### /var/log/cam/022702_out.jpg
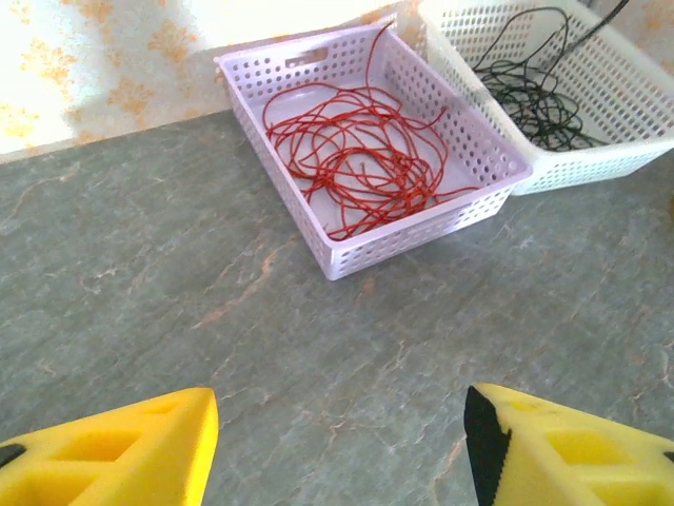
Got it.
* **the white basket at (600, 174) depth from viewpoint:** 52.4 centimetres
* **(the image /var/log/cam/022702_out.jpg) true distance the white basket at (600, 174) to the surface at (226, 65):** 50.1 centimetres
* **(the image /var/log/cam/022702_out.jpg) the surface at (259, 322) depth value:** 41.8 centimetres
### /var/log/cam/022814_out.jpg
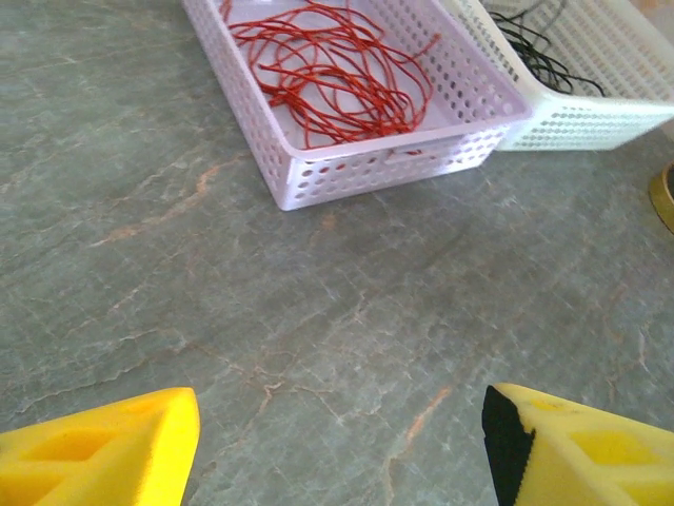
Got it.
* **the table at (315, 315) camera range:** 31.8 centimetres
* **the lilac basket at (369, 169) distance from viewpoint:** 35.0 centimetres
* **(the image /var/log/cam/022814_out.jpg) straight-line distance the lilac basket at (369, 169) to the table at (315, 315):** 13.1 centimetres
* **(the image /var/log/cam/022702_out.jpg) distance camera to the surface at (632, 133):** 56.0 centimetres
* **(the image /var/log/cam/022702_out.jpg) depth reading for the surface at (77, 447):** 7.0 centimetres
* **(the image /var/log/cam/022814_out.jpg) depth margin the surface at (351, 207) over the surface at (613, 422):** 31.0 centimetres
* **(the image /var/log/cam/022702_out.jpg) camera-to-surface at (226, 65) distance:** 53.7 centimetres
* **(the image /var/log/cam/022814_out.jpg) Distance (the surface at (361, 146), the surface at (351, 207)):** 8.4 centimetres
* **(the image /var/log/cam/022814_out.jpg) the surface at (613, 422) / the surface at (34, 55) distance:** 50.3 centimetres
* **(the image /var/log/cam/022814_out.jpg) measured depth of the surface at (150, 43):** 43.1 centimetres
